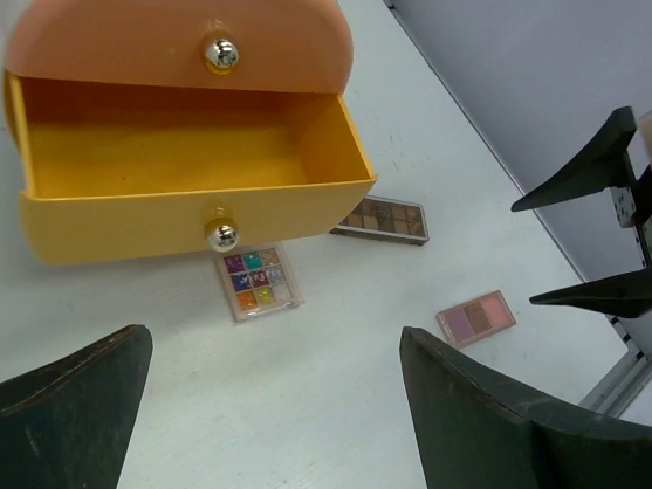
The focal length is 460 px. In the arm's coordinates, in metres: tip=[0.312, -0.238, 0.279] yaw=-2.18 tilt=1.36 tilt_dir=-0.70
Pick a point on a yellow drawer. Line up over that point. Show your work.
Yellow drawer: at (136, 166)
Spot straight below the gripper: (157, 440)
Gap right in the picture ~ -0.053 m
Gap up in the picture ~ 0.176 m
Picture right, in the arm's axes = (cos(yaw), sin(yaw)) = (cos(-2.18), sin(-2.18)) = (-0.572, -0.820)
Picture up, in the arm's axes = (-sin(yaw), cos(yaw)) = (0.820, -0.572)
Move = gap right * picture right + gap up * picture up = -0.053 * (-0.572, -0.820) + 0.176 * (0.820, -0.572) = (0.175, -0.057) m
Goal = tip + move = (0.312, -0.238) + (0.175, -0.057) = (0.487, -0.295) m
Distance to move = sqrt(0.175**2 + (-0.057)**2) = 0.184 m
Lined up already (within 0.02 m)? 0.184 >= 0.02, so no
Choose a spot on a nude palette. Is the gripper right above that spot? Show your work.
Nude palette: at (468, 322)
Spot straight below the gripper: (157, 440)
Gap right in the picture ~ 0.332 m
Gap up in the picture ~ 0.149 m
Picture right, in the arm's axes = (cos(yaw), sin(yaw)) = (cos(-2.18), sin(-2.18)) = (-0.572, -0.820)
Picture up, in the arm's axes = (-sin(yaw), cos(yaw)) = (0.820, -0.572)
Move = gap right * picture right + gap up * picture up = 0.332 * (-0.572, -0.820) + 0.149 * (0.820, -0.572) = (-0.068, -0.357) m
Goal = tip + move = (0.312, -0.238) + (-0.068, -0.357) = (0.244, -0.595) m
Distance to move = sqrt((-0.068)**2 + (-0.357)**2) = 0.363 m
Lined up (within 0.02 m)? 0.363 >= 0.02, so no
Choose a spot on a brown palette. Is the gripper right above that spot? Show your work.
Brown palette: at (381, 219)
Spot straight below the gripper: (157, 440)
Gap right in the picture ~ 0.217 m
Gap up in the picture ~ 0.256 m
Picture right, in the arm's axes = (cos(yaw), sin(yaw)) = (cos(-2.18), sin(-2.18)) = (-0.572, -0.820)
Picture up, in the arm's axes = (-sin(yaw), cos(yaw)) = (0.820, -0.572)
Move = gap right * picture right + gap up * picture up = 0.217 * (-0.572, -0.820) + 0.256 * (0.820, -0.572) = (0.086, -0.324) m
Goal = tip + move = (0.312, -0.238) + (0.086, -0.324) = (0.398, -0.562) m
Distance to move = sqrt(0.086**2 + (-0.324)**2) = 0.335 m
Lined up (within 0.02 m)? 0.335 >= 0.02, so no
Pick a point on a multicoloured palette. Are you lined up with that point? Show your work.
Multicoloured palette: at (255, 274)
Spot straight below the gripper: (157, 440)
Gap right in the picture ~ 0.071 m
Gap up in the picture ~ 0.158 m
Picture right, in the arm's axes = (cos(yaw), sin(yaw)) = (cos(-2.18), sin(-2.18)) = (-0.572, -0.820)
Picture up, in the arm's axes = (-sin(yaw), cos(yaw)) = (0.820, -0.572)
Move = gap right * picture right + gap up * picture up = 0.071 * (-0.572, -0.820) + 0.158 * (0.820, -0.572) = (0.089, -0.149) m
Goal = tip + move = (0.312, -0.238) + (0.089, -0.149) = (0.401, -0.387) m
Distance to move = sqrt(0.089**2 + (-0.149)**2) = 0.174 m
Lined up (within 0.02 m)? 0.174 >= 0.02, so no
